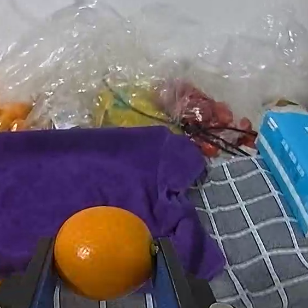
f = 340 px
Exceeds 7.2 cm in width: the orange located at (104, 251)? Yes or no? No.
